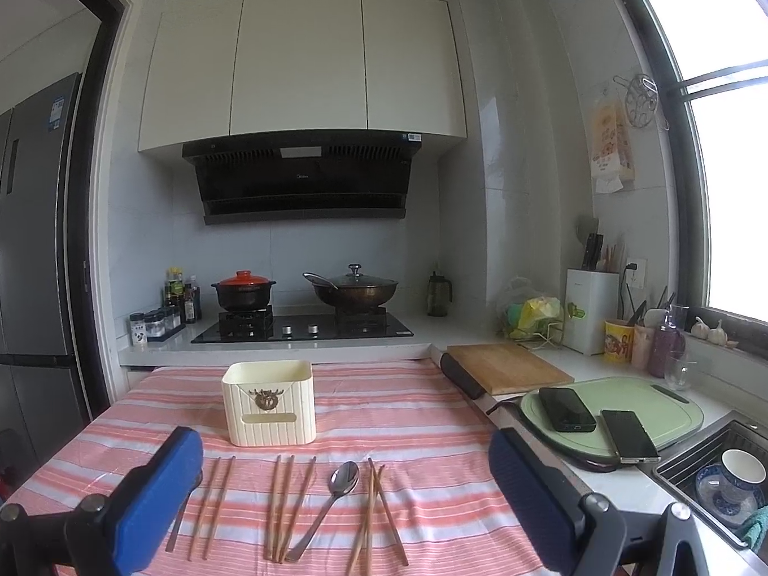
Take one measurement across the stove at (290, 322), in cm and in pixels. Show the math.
True size: about 71.5 cm
Edge pixels: (213, 325), (398, 320)
Size in pixels = sqrt((398 - 213)^2 + (325 - 320)^2) = 185 px
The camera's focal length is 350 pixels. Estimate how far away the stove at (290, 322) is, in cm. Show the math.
Distance from the camera = focal length * true size / size in pixels = 350 * 71.5 / 185 = 135.3 cm
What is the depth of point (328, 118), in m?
1.086
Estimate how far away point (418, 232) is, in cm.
156.5
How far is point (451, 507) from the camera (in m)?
0.417
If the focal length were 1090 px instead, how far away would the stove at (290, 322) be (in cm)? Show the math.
Distance from the camera = focal length * true size / size in pixels = 1090 * 71.5 / 185 = 421.3 cm
